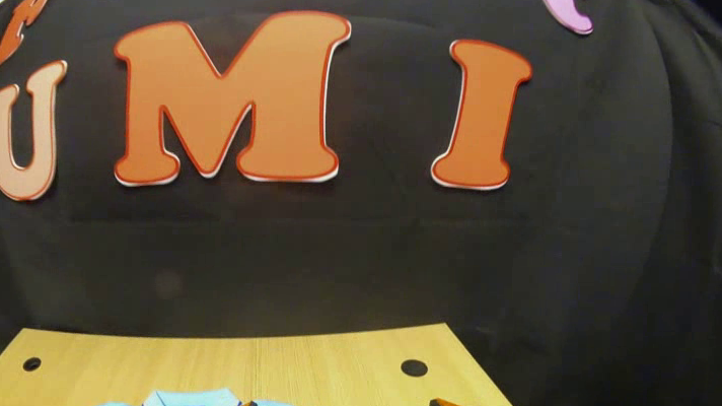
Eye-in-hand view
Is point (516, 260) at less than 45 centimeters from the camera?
no

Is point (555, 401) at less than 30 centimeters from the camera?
no

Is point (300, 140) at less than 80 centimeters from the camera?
yes

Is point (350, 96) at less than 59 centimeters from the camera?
yes

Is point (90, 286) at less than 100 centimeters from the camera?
yes

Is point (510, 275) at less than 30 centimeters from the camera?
no

